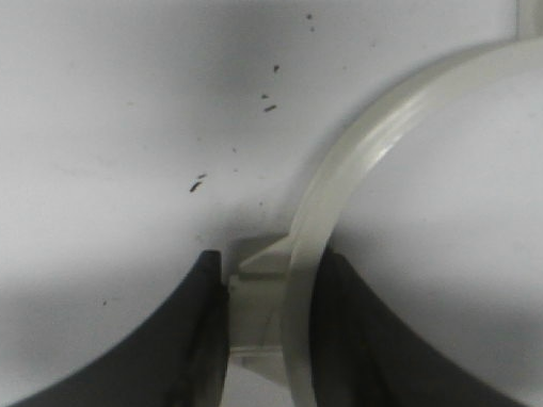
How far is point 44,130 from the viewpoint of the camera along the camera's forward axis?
124mm

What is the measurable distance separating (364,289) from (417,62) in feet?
0.180

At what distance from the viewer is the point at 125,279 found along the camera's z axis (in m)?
0.132

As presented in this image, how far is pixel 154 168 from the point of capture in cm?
12.6

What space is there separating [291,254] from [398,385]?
0.181ft

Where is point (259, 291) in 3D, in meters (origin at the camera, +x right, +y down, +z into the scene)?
(-0.003, 0.020, 0.124)

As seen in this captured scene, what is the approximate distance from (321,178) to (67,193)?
0.061 metres

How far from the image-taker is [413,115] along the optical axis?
0.118m

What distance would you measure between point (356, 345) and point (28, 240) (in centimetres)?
8.6

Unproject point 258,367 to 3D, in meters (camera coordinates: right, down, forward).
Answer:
(-0.003, 0.040, 0.130)

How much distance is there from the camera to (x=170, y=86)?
122 mm

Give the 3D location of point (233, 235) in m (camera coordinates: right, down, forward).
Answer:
(-0.009, 0.008, 0.130)

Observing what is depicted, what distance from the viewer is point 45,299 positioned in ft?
0.436

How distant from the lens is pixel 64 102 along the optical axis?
12.3cm

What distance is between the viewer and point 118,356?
3.13 inches

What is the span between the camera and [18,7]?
4.65 inches

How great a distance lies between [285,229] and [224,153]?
24 mm

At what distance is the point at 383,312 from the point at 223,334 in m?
0.037
